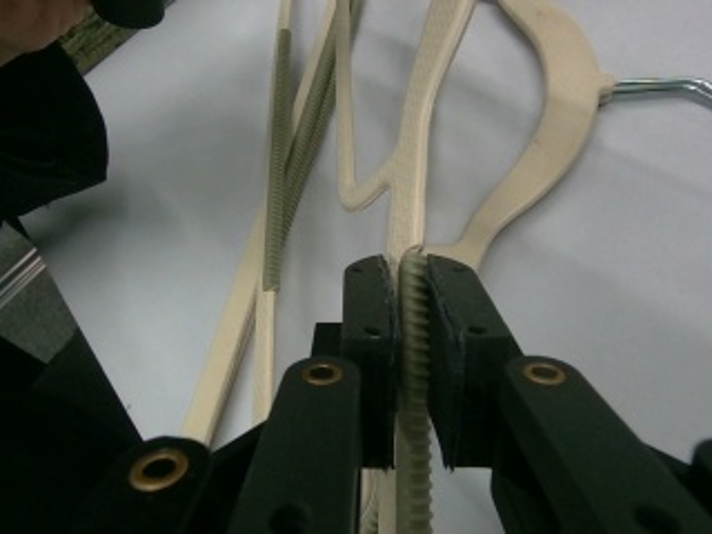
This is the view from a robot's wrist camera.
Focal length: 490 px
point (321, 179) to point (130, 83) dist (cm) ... 16.5
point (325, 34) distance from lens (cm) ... 24.9
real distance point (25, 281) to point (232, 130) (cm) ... 120.0
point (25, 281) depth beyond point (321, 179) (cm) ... 97.2
